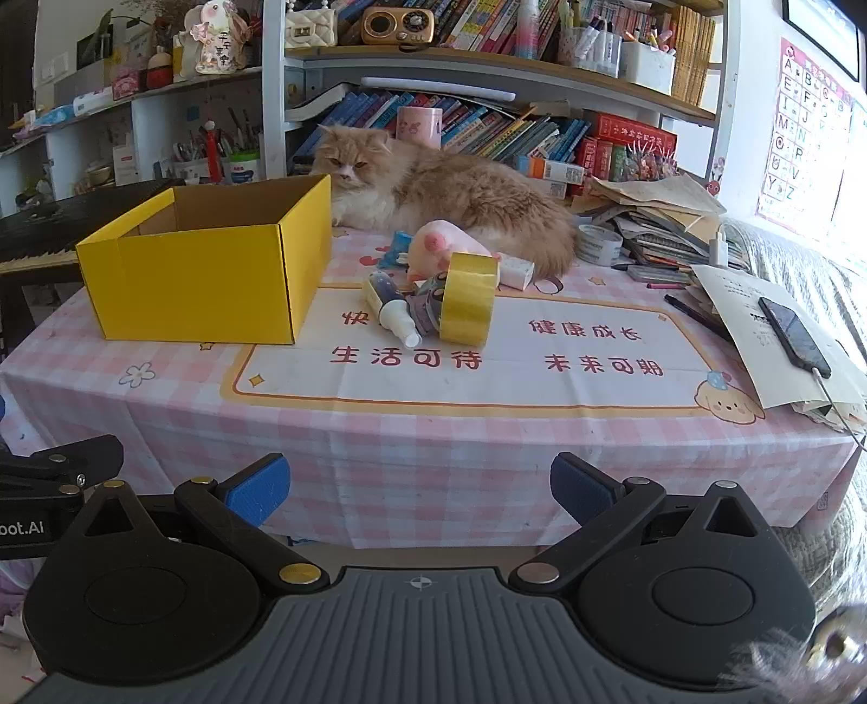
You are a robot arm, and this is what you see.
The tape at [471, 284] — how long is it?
3.2 inches.
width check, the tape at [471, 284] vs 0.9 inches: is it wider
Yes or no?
Yes.
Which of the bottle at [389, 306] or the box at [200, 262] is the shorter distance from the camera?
The box.
